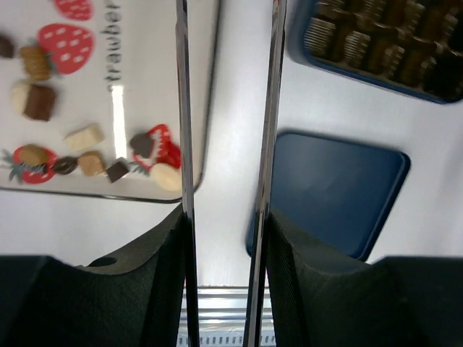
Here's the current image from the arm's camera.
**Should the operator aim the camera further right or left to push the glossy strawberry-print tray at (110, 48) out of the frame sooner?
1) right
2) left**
1

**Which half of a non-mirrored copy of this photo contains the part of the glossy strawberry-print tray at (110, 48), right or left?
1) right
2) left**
2

